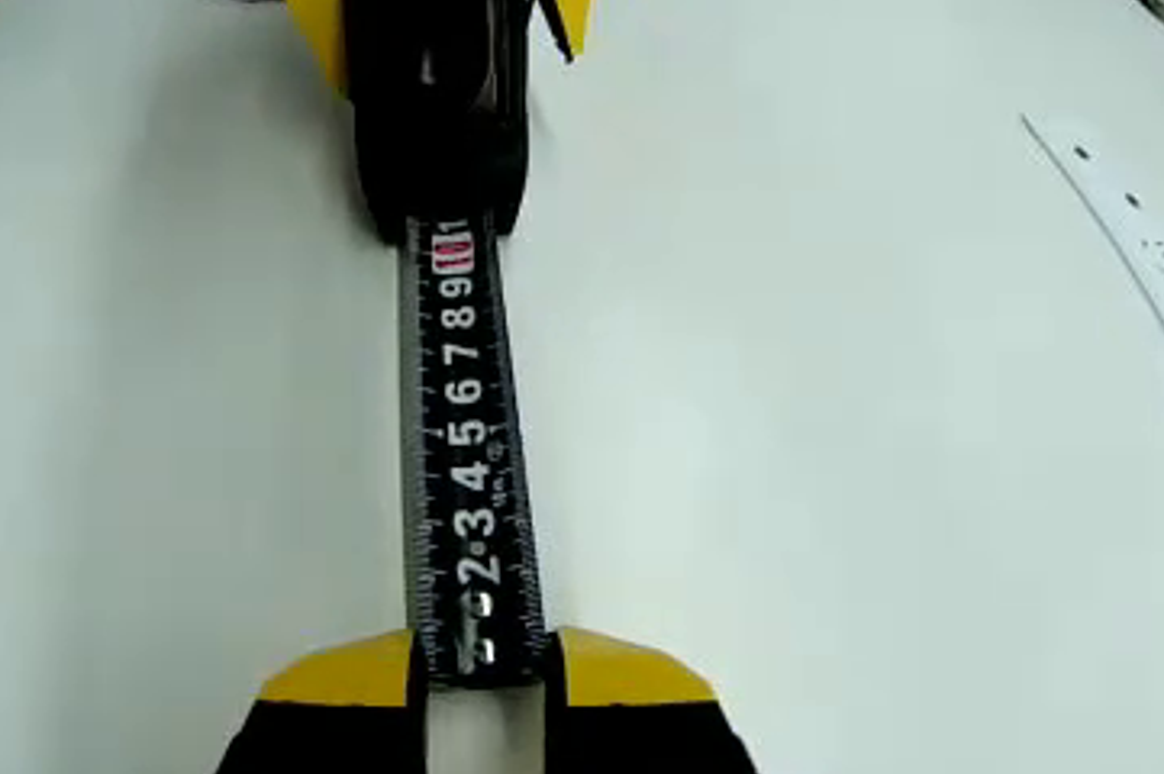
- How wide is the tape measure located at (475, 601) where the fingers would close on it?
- 0.9 inches
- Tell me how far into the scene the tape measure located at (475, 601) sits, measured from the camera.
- 4.6 inches
